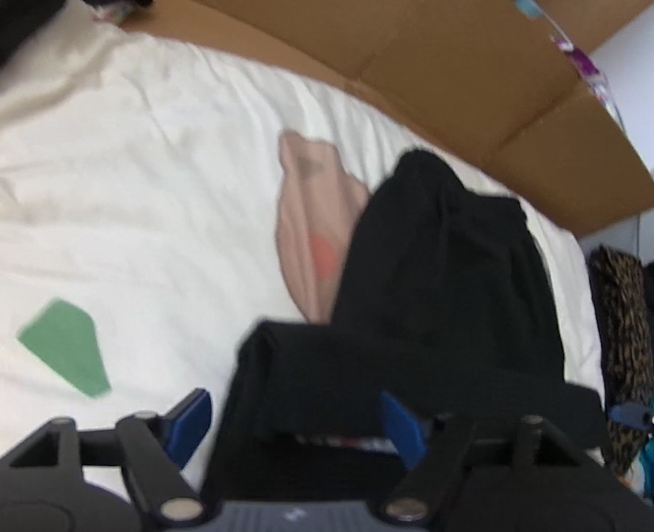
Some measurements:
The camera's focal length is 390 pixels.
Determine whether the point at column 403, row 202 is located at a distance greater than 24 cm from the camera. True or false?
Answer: true
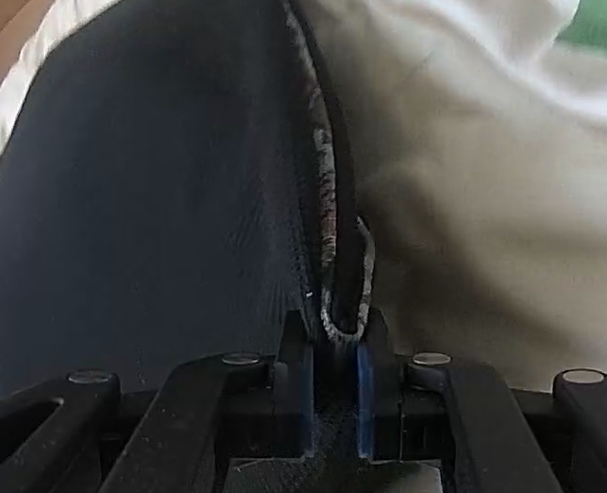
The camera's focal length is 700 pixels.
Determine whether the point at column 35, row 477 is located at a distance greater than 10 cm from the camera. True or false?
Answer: false
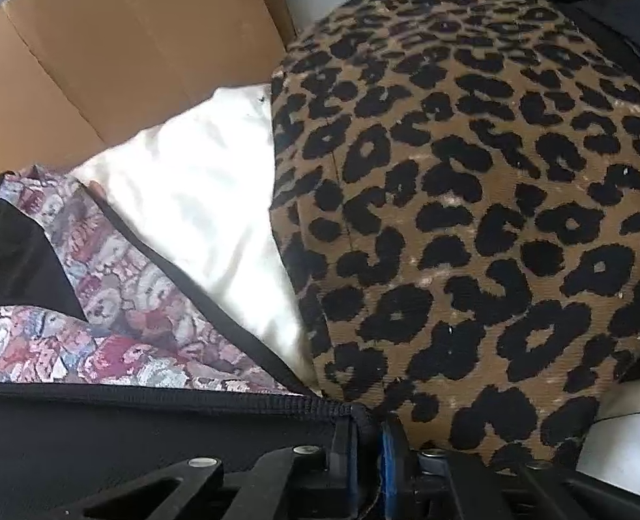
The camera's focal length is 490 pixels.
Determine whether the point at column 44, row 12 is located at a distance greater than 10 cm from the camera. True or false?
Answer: true
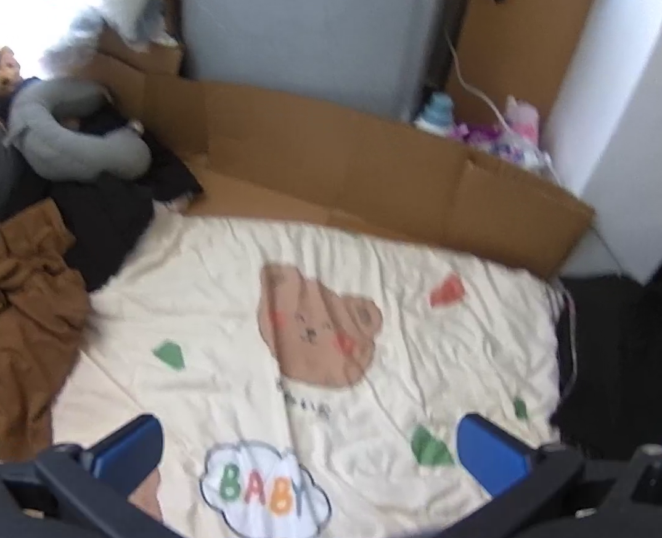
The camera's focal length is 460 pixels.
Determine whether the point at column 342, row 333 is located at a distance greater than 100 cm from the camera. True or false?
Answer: false
